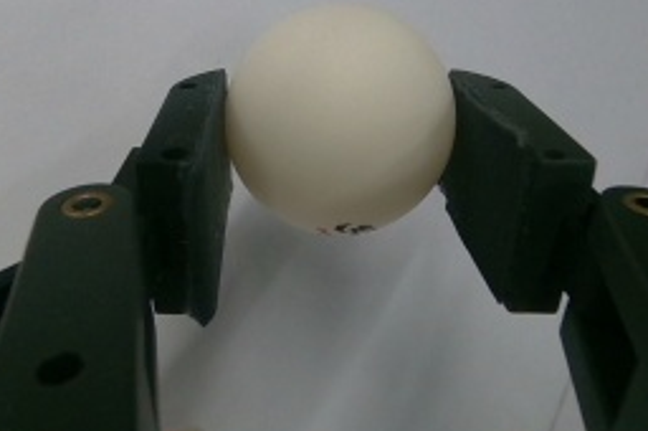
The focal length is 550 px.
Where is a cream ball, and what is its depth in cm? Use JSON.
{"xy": [340, 120], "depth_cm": 7.8}
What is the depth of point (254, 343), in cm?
11.9
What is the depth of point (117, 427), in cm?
4.6
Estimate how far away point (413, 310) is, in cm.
13.0
